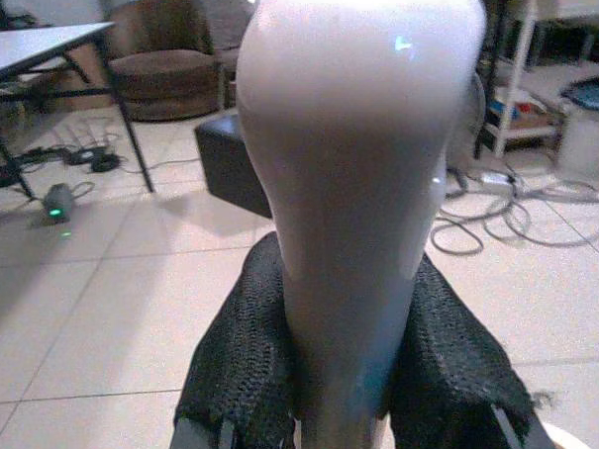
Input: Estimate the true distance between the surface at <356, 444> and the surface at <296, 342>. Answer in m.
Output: 0.031 meters or so.
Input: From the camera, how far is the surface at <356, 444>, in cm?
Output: Maybe 7.7 centimeters.
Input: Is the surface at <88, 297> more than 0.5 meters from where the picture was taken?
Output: Yep.
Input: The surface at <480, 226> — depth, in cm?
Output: I'd estimate 123.0 centimeters.
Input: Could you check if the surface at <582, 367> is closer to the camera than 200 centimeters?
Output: Yep.
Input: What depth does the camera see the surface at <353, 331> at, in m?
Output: Somewhere near 0.056 meters.
